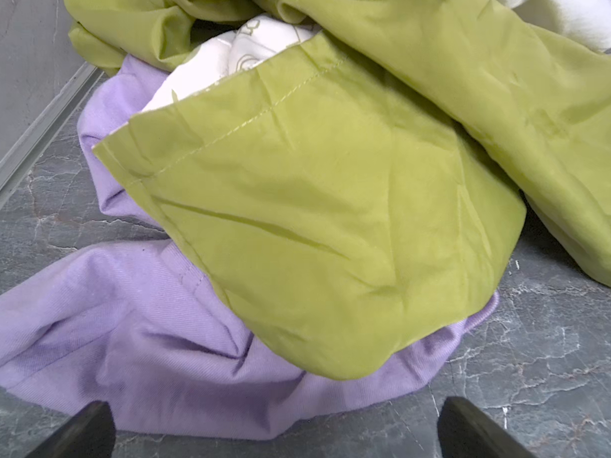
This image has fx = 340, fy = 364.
From the jaws, the green cloth at <319, 183> is off to the right as seen in the photo.
Horizontal move in the image needed to bring the lavender cloth at <119, 329> to the green cloth at <319, 183>: right.
Toward the green cloth at <319, 183>, the lavender cloth at <119, 329> must move in the image in this vertical direction: up.
